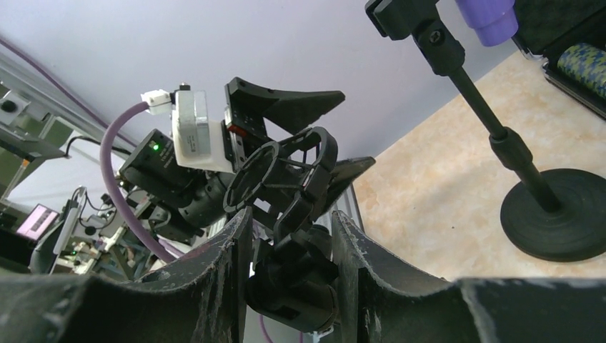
Now determine: point <160, 189> or point <402, 122>, which is farther from the camera?
A: point <402, 122>
B: point <160, 189>
Answer: A
Work out how far point <61, 94> is from the camera's viewpoint.
A: 600 mm
B: 1075 mm
C: 3451 mm
D: 1926 mm
Answer: A
What's the depth of point <50, 16> in this frame?
A: 899 mm
B: 1548 mm
C: 523 mm
Answer: C
